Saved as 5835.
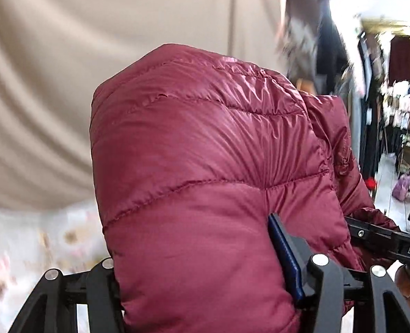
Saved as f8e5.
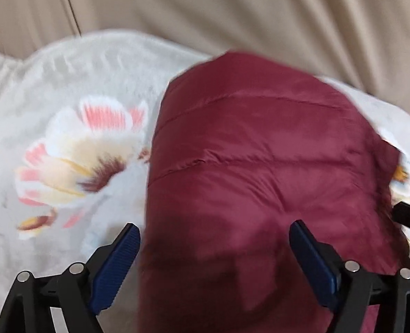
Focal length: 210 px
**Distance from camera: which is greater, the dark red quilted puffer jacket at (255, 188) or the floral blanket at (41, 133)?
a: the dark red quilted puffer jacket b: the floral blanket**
b: the floral blanket

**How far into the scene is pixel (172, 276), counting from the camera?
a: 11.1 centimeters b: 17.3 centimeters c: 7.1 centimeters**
a: 11.1 centimeters

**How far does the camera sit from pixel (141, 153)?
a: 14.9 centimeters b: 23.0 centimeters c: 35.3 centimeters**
b: 23.0 centimeters

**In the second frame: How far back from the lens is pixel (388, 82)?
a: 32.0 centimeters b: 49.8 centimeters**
a: 32.0 centimeters

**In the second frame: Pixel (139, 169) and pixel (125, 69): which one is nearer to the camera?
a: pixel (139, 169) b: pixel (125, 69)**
a: pixel (139, 169)

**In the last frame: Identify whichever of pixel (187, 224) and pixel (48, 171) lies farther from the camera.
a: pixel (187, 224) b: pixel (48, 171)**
b: pixel (48, 171)

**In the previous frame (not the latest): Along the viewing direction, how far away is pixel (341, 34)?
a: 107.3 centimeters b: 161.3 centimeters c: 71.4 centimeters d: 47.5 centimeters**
c: 71.4 centimeters

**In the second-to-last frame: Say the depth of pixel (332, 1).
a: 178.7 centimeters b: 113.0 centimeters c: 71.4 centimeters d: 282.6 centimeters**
c: 71.4 centimeters

